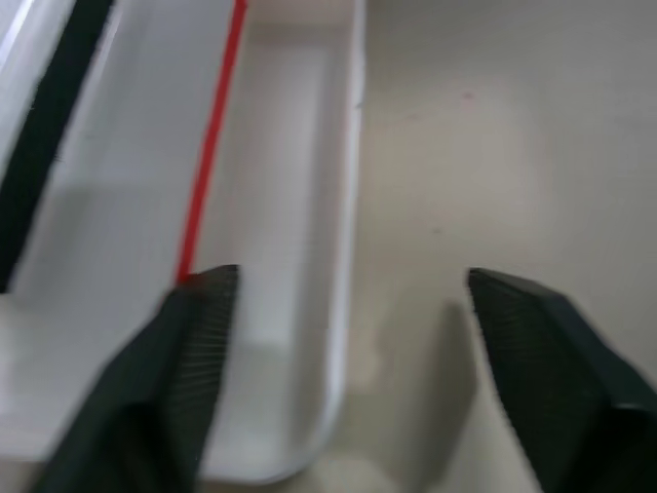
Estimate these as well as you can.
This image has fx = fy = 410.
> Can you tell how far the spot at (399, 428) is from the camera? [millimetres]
95 millimetres
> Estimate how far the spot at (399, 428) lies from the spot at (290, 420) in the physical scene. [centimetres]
2.6 centimetres
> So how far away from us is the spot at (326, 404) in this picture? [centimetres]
9.5 centimetres
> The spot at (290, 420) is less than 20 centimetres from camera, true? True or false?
True
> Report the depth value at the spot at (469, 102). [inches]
5.0 inches
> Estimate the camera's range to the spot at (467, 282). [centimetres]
9.8 centimetres
